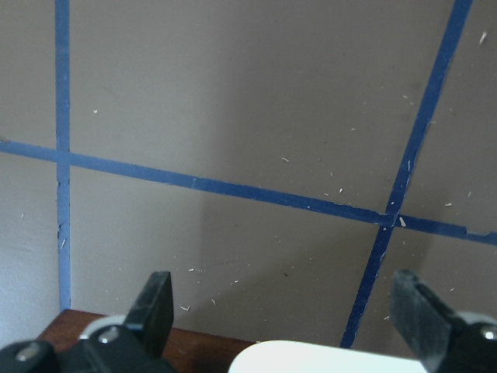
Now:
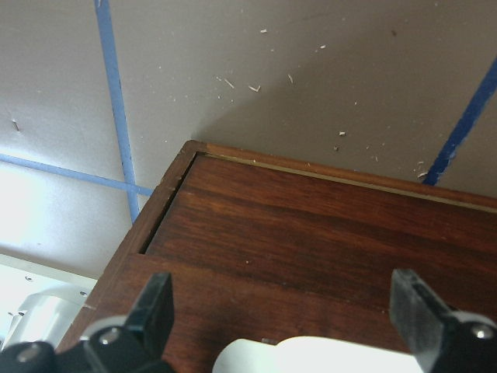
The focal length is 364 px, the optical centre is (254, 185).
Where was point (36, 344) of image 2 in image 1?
on the gripper
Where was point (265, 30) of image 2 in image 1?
[192, 269]
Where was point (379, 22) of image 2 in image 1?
[274, 267]
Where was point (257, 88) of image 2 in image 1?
[186, 309]
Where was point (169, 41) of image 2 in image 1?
[116, 273]
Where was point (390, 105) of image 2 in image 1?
[291, 322]
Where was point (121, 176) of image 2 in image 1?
out of view
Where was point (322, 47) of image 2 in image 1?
[235, 281]
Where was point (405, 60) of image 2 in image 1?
[296, 291]
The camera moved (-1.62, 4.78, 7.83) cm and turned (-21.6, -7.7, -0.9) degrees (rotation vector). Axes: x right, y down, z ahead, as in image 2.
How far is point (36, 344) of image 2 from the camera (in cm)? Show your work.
In image 1: it moves with the camera, so can't triangulate
Estimated depth ~ 9.4 cm
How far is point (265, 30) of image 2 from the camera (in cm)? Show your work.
In image 1: (192, 269)
Lens distortion: small
With the camera's turn undone = (192, 269) rotated by (21.6, 7.7, 0.9) degrees = (242, 129)
Disparity in y = 129 - 30 = 99 px
Pixels from centre = 129 - 185 = -56 px
Depth = (focal length * move down - pixels from centre * move ahead) / disparity = (364 * 4.78 - (-56) * 7.83) / 99 = (1739.92 - (-438.48)) / 99 = 2178.4 / 99 = 22.0 cm
